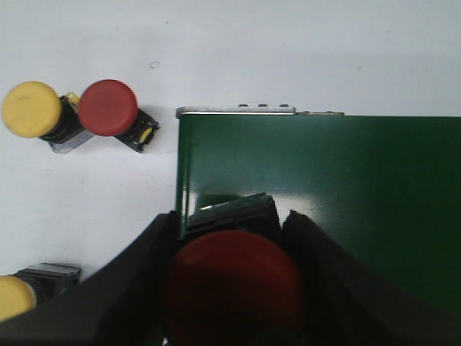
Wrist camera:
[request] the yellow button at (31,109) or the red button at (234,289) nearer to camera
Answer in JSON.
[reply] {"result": "red button"}
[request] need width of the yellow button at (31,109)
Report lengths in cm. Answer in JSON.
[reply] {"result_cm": 3.7}
